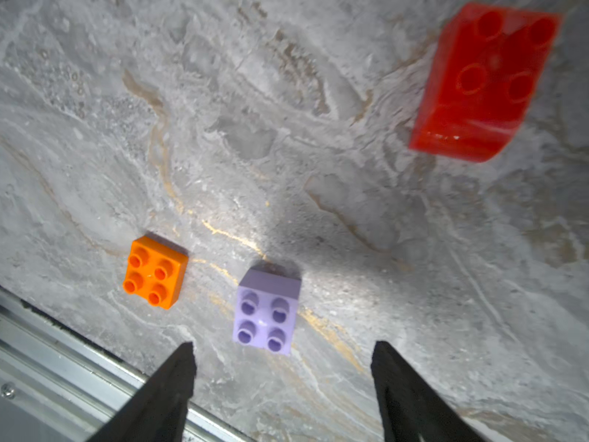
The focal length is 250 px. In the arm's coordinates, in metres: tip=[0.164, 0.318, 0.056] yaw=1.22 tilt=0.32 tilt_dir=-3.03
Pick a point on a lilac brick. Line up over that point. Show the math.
Lilac brick: at (268, 293)
Going straight down, the gripper lands at: (297, 311)
Gap right in the picture ≈ -0.014 m
Gap up in the picture ≈ 0.007 m
Picture right, in the arm's axes = (cos(yaw), sin(yaw)) = (cos(1.22), sin(1.22)) = (0.344, 0.939)
Picture up, in the arm's axes = (-sin(yaw), cos(yaw)) = (-0.939, 0.344)
Move = gap right × picture right + gap up × picture up = -0.014 × (0.344, 0.939) + 0.007 × (-0.939, 0.344) = (-0.011, -0.011) m
Target = tip + move = (0.164, 0.318) + (-0.011, -0.011) = (0.153, 0.307) m
Distance to move = √((-0.011)² + (-0.011)²) = 0.016 m
Lined up already (within 0.02 m)? 0.016 < 0.02, so yes
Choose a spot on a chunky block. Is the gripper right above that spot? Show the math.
Chunky block: at (155, 270)
Going straight down, the gripper lands at: (297, 311)
Gap right in the picture ≈ -0.082 m
Gap up in the picture ≈ 0.012 m
Picture right, in the arm's axes = (cos(yaw), sin(yaw)) = (cos(1.22), sin(1.22)) = (0.344, 0.939)
Picture up, in the arm's axes = (-sin(yaw), cos(yaw)) = (-0.939, 0.344)
Move = gap right × picture right + gap up × picture up = -0.082 × (0.344, 0.939) + 0.012 × (-0.939, 0.344) = (-0.039, -0.073) m
Target = tip + move = (0.164, 0.318) + (-0.039, -0.073) = (0.125, 0.245) m
Distance to move = √((-0.039)² + (-0.073)²) = 0.083 m
Lined up (within 0.02 m)? 0.083 ≥ 0.02, so no
